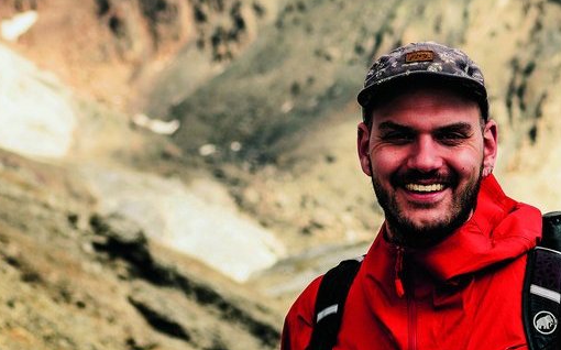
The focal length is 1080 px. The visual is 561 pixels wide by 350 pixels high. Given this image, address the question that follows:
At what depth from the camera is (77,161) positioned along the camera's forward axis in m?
60.1

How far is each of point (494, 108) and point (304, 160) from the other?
38.3 ft

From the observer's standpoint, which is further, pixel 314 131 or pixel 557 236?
pixel 314 131

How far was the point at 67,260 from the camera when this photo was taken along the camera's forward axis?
21.4 m

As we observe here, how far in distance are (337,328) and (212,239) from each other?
152ft

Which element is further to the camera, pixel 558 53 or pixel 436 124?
pixel 558 53

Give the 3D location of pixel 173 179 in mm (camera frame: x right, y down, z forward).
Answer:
(-5812, 271, 59670)

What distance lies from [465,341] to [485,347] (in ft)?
0.22

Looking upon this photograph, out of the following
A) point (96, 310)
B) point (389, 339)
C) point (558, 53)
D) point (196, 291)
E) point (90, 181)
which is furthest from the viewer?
point (558, 53)

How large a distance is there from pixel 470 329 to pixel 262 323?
70.4ft

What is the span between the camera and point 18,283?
18.2m

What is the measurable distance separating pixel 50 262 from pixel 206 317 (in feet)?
13.1

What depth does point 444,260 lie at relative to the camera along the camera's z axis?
11.3 ft

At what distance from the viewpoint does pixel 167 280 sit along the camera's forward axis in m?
24.2

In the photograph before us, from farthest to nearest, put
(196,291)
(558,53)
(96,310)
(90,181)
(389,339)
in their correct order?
1. (558,53)
2. (90,181)
3. (196,291)
4. (96,310)
5. (389,339)

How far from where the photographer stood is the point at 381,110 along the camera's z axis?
3642 mm

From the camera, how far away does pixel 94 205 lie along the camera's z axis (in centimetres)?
4683

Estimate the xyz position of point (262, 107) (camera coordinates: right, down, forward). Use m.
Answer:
(-1.21, -4.59, 73.88)

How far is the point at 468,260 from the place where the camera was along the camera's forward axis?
11.3 ft

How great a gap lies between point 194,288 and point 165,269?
822 millimetres

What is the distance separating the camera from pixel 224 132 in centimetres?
7201

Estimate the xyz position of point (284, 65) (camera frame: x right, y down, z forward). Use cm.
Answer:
(29, -783, 7772)

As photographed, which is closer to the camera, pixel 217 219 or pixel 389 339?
pixel 389 339
